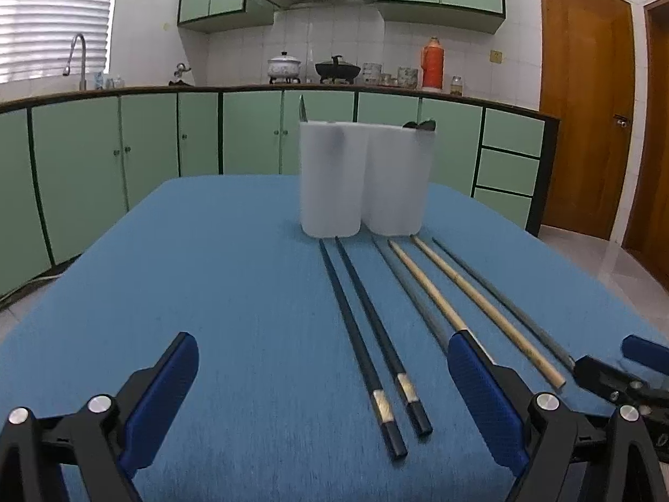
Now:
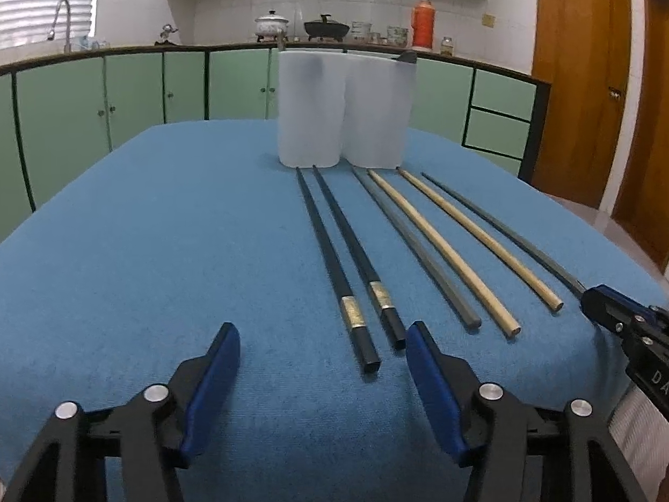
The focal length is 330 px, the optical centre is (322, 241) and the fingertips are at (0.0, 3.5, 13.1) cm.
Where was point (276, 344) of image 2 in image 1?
[316, 436]
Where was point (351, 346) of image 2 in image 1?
[382, 437]
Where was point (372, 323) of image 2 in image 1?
[399, 414]
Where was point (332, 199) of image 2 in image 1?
[356, 277]
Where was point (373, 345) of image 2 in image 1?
[401, 437]
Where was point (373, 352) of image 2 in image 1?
[401, 443]
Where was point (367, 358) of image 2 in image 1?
[396, 449]
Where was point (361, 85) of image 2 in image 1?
[381, 155]
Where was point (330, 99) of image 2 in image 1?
[351, 169]
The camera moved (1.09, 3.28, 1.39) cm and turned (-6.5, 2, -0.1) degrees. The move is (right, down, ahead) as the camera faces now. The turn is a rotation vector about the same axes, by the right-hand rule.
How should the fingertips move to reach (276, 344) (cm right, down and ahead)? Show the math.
Match in image 1: (316, 436)
Lens distortion: too large to triangulate
Depth by eye: about 13.2 cm
Right of the camera: about -1.9 cm
Down from the camera: about 4.3 cm
From the fingertips = (right, down, depth) - fingertips = (-1.9, 4.3, 13.2) - (0.0, 3.5, 13.1) = (-1.9, 0.8, 0.1) cm
Between the fingers? yes
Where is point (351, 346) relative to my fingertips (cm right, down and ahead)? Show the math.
Match in image 1: (382, 437)
Lens distortion: too large to triangulate
Depth by eye: about 13.4 cm
Right of the camera = (x - centre x) * depth / focal length = (351 - 322) * 13.4 / 330 = 1.2 cm
Down from the camera = (y - centre y) * depth / focal length = (346 - 241) * 13.4 / 330 = 4.3 cm
From the fingertips = (right, down, depth) - fingertips = (1.2, 4.3, 13.4) - (0.0, 3.5, 13.1) = (1.2, 0.8, 0.3) cm
Between the fingers? maybe
